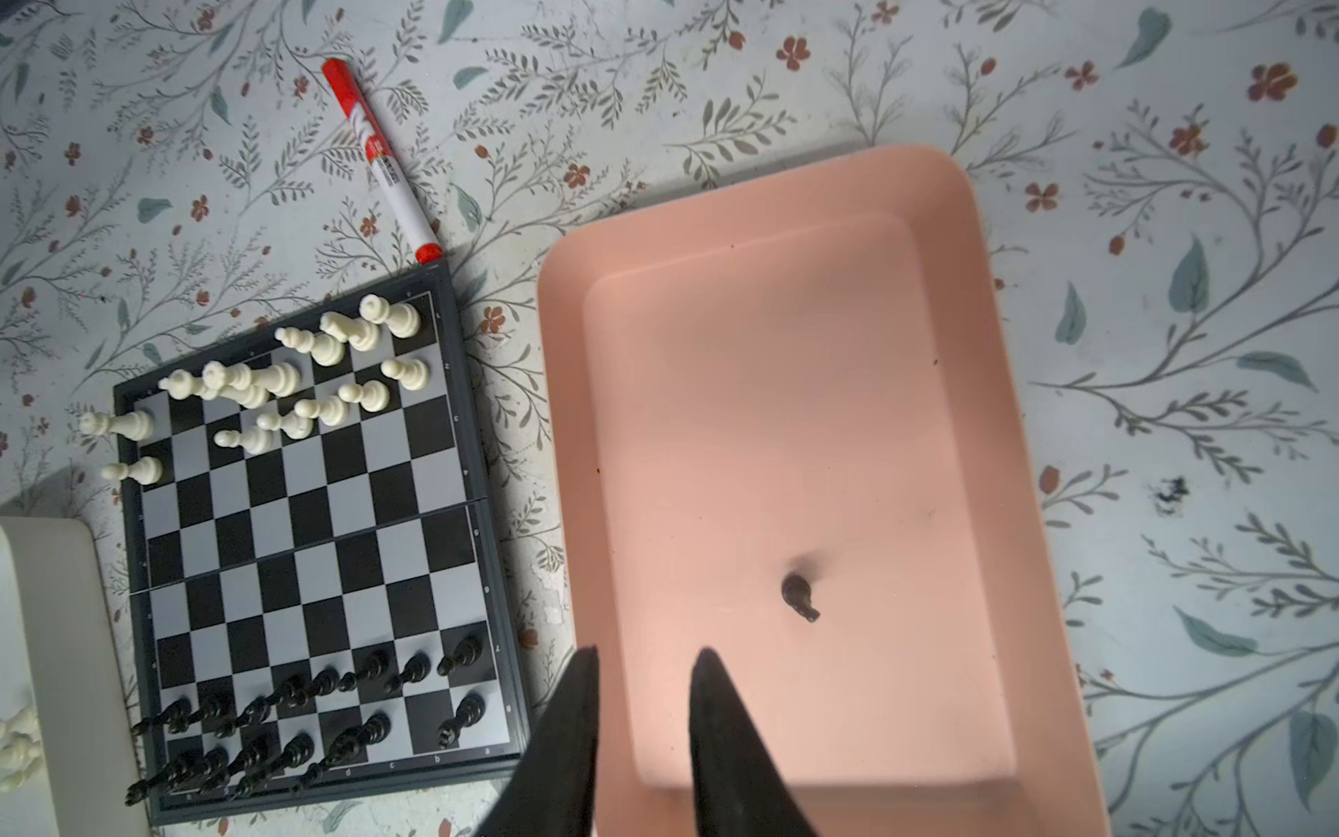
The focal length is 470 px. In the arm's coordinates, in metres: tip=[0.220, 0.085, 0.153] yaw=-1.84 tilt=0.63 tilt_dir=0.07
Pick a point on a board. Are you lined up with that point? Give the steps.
Board: pixel (314, 553)
Spot straight below the gripper: (709, 552)
Error right in the image ≈ -0.216 m
Error up in the image ≈ -0.004 m
Image right, in the arm's axes = (cos(yaw), sin(yaw)) = (cos(-1.84), sin(-1.84)) = (-0.266, -0.964)
Image up, in the arm's axes = (-sin(yaw), cos(yaw)) = (0.964, -0.266)
Move = error right · image right + error up · image up = -0.216 · (-0.266, -0.964) + (-0.004) · (0.964, -0.266) = (0.054, 0.209) m
Goal = tip + move = (0.220, 0.085) + (0.054, 0.209) = (0.274, 0.294) m
Length of the move = √(0.054² + 0.209²) = 0.216 m
Lined up (within 0.02 m)? 0.216 ≥ 0.02, so no
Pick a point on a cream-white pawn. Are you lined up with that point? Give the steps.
Cream-white pawn: pixel (402, 370)
Spot straight below the gripper: (709, 552)
Error right in the image ≈ -0.149 m
Error up in the image ≈ 0.085 m
Image right, in the arm's axes = (cos(yaw), sin(yaw)) = (cos(-1.84), sin(-1.84)) = (-0.266, -0.964)
Image up, in the arm's axes = (-sin(yaw), cos(yaw)) = (0.964, -0.266)
Move = error right · image right + error up · image up = -0.149 · (-0.266, -0.964) + 0.085 · (0.964, -0.266) = (0.122, 0.121) m
Goal = tip + move = (0.220, 0.085) + (0.122, 0.121) = (0.342, 0.206) m
Length of the move = √(0.122² + 0.121²) = 0.172 m
Lined up (within 0.02 m)? 0.172 ≥ 0.02, so no
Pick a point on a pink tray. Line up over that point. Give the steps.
Pink tray: pixel (788, 423)
Spot straight below the gripper: (709, 552)
Error right in the image ≈ 0.039 m
Error up in the image ≈ 0.058 m
Image right, in the arm's axes = (cos(yaw), sin(yaw)) = (cos(-1.84), sin(-1.84)) = (-0.266, -0.964)
Image up, in the arm's axes = (-sin(yaw), cos(yaw)) = (0.964, -0.266)
Move = error right · image right + error up · image up = 0.039 · (-0.266, -0.964) + 0.058 · (0.964, -0.266) = (0.046, -0.053) m
Goal = tip + move = (0.220, 0.085) + (0.046, -0.053) = (0.266, 0.032) m
Length of the move = √(0.046² + (-0.053)²) = 0.070 m
Lined up to begin with (within 0.02 m)? 0.070 ≥ 0.02, so no
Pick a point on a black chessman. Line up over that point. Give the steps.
Black chessman: pixel (471, 707)
Spot straight below the gripper: (709, 552)
Error right in the image ≈ -0.115 m
Error up in the image ≈ -0.069 m
Image right, in the arm's axes = (cos(yaw), sin(yaw)) = (cos(-1.84), sin(-1.84)) = (-0.266, -0.964)
Image up, in the arm's axes = (-sin(yaw), cos(yaw)) = (0.964, -0.266)
Move = error right · image right + error up · image up = -0.115 · (-0.266, -0.964) + (-0.069) · (0.964, -0.266) = (-0.036, 0.129) m
Goal = tip + move = (0.220, 0.085) + (-0.036, 0.129) = (0.184, 0.214) m
Length of the move = √((-0.036)² + 0.129²) = 0.134 m
Lined up to begin with (within 0.02 m)? 0.134 ≥ 0.02, so no
